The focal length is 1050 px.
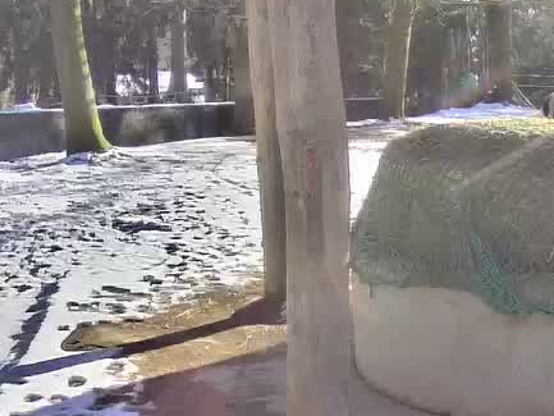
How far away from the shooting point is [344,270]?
16.8 ft

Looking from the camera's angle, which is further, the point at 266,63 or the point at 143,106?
the point at 143,106

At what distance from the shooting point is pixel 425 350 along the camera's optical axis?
235 inches

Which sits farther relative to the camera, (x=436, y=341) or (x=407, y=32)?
(x=407, y=32)

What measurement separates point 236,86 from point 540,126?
1773 cm

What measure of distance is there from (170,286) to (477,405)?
421cm

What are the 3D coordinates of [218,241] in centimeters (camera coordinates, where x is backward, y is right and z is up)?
(-1141, -60, -36)

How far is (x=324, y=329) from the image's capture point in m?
4.98

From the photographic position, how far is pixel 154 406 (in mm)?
6218

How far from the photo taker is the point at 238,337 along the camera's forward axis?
25.3 feet

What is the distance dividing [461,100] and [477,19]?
136 inches

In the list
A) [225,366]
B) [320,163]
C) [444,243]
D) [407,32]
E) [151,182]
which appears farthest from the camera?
[407,32]

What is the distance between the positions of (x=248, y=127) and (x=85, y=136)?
5443 mm

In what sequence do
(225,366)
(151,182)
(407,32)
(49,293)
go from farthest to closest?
1. (407,32)
2. (151,182)
3. (49,293)
4. (225,366)

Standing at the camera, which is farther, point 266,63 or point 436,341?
point 266,63

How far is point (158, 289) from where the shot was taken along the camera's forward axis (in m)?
9.27

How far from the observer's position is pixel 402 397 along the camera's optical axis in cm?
615

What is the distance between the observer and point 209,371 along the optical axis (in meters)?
6.90

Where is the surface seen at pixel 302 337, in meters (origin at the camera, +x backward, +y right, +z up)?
(-5.00, 0.13, -0.61)

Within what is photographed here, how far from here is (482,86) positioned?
2903 centimetres

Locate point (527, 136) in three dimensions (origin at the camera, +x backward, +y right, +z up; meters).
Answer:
(-6.06, 1.47, 0.43)

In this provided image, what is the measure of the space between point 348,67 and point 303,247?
83.6ft

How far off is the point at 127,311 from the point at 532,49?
27886 mm
